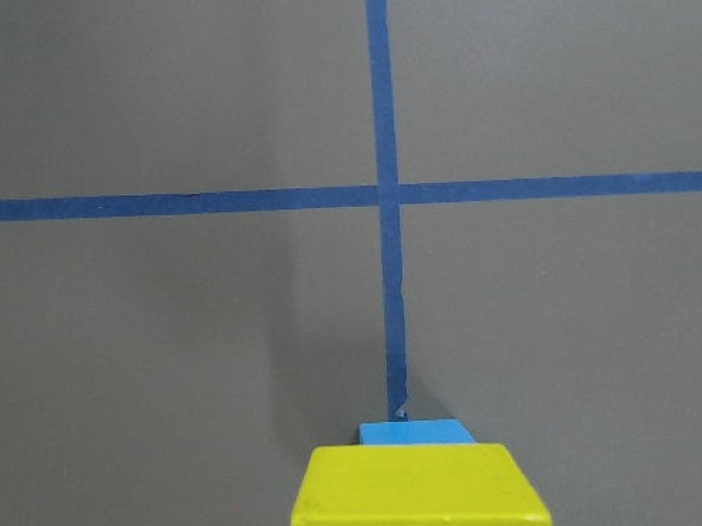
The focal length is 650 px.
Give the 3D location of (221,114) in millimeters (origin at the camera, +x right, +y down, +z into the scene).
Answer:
(-62, -71, 312)

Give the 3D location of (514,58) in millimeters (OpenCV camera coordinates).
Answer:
(80, -101, 317)

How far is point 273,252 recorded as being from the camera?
314 millimetres

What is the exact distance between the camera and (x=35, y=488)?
12.24 inches

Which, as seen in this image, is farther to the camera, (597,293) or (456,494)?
(597,293)

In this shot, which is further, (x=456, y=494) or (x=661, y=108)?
(x=661, y=108)

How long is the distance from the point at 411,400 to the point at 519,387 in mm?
53

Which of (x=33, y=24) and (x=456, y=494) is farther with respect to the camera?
(x=33, y=24)

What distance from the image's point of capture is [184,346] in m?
0.313

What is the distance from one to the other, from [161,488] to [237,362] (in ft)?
0.227

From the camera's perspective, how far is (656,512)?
321mm

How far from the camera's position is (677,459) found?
1.052 feet

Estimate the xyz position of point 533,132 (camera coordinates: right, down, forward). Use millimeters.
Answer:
(90, -64, 317)

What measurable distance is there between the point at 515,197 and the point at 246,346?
149 mm

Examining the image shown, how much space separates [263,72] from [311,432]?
0.174 meters

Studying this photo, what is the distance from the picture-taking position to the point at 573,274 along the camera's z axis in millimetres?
318

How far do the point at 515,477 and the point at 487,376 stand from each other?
0.169m

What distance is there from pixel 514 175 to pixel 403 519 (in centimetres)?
21.8

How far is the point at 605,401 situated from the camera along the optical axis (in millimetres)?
319

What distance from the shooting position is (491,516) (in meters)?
0.134

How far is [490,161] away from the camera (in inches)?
12.47
